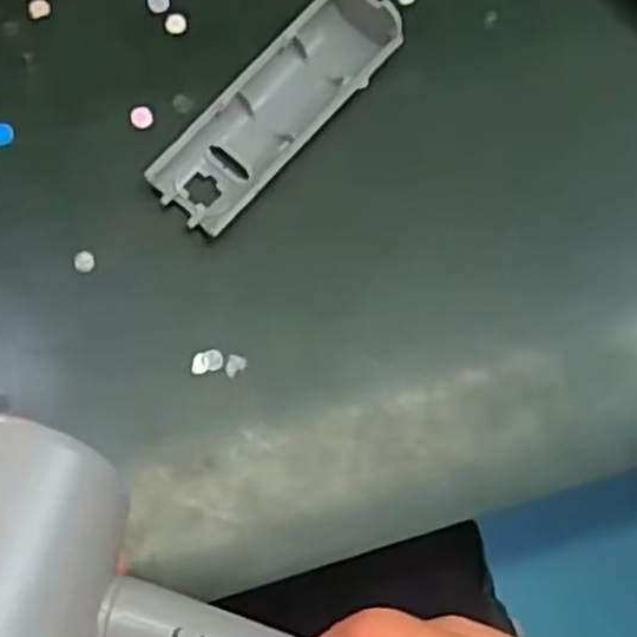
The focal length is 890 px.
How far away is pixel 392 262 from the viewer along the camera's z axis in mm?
343

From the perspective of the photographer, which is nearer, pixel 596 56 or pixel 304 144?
pixel 304 144

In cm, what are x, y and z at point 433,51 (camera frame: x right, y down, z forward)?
(4.0, -9.9, 37.0)

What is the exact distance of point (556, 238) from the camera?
1.187 feet

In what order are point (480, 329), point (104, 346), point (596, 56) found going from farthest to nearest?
1. point (596, 56)
2. point (480, 329)
3. point (104, 346)

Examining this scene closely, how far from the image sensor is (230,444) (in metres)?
0.31

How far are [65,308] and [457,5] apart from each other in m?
0.19

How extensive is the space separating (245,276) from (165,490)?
0.08 metres

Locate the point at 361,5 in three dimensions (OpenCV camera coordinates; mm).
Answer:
(12, -112, 352)

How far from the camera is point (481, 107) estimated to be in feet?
1.21

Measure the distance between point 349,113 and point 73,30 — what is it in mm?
108

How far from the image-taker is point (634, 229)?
0.37 metres

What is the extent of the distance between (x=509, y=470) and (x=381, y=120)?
0.450 feet

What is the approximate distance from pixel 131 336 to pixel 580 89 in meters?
0.20

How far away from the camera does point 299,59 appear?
1.158 feet

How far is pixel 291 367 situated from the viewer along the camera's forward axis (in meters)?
0.32

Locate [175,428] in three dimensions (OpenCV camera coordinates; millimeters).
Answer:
(-50, 38, 303)

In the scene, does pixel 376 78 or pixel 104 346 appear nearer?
pixel 104 346

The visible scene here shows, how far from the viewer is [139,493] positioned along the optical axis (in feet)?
0.96

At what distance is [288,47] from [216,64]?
27 mm

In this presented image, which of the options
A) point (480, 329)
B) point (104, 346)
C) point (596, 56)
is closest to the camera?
point (104, 346)

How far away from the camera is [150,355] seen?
0.31 metres
